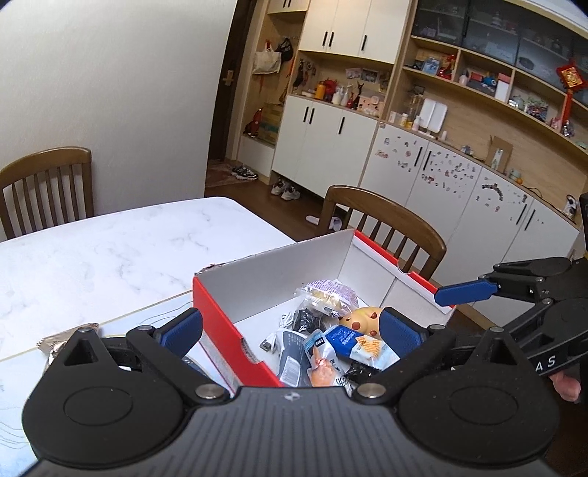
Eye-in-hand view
Prompt: I want to know how far the spot at (277,90) is from the spot at (354,44). Report lengths in metres. Format: JSON
Response: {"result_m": 1.13}

Prompt: Calculate the distance from the spot at (377,116) to the spot at (527,242). Report lengths in metres. Format: JSON
Response: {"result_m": 1.43}

Prompt: How far does the camera sit from the spot at (376,323)? Report lengths in metres. Format: JSON
Response: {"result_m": 0.36}

Prompt: Need depth of the spot at (277,90) from the camera. Report lengths in metres. Format: JSON
Response: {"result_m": 2.64}

Prompt: The spot at (354,44) or the spot at (527,242): which one is nearer the camera? Format: JSON
Response: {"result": "spot at (527,242)"}

Prompt: What's the distance to the spot at (98,229) from the camera position? Report lengths in metres. Format: JSON
Response: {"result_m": 0.46}

Prompt: Estimate the camera's range to the spot at (377,116). Report lengths in metres. Format: JSON
Response: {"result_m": 1.89}

Prompt: Estimate how far from the lens the spot at (339,225) is. Report lengths in metres. Format: JSON
Response: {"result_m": 2.31}

